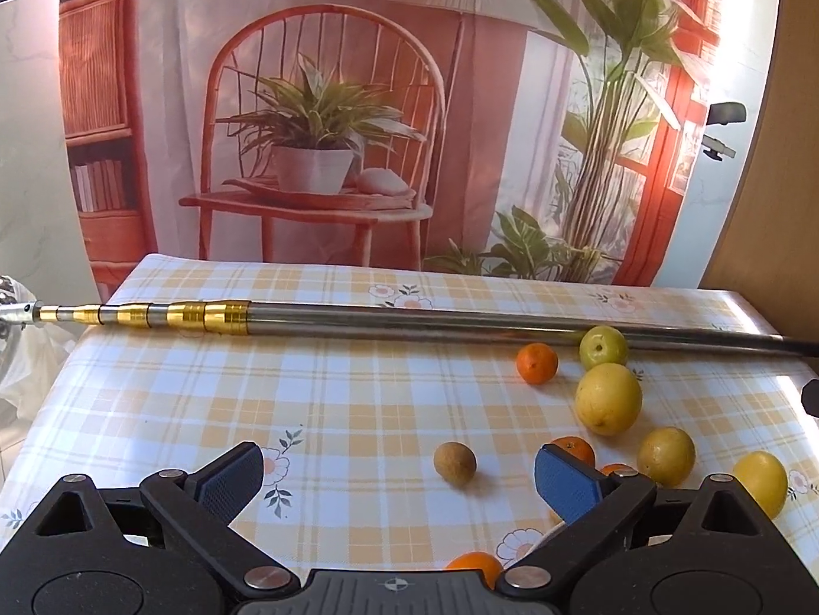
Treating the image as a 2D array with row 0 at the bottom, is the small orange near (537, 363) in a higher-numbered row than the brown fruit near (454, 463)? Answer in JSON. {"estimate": "yes"}
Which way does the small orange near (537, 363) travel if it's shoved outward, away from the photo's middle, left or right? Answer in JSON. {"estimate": "right"}
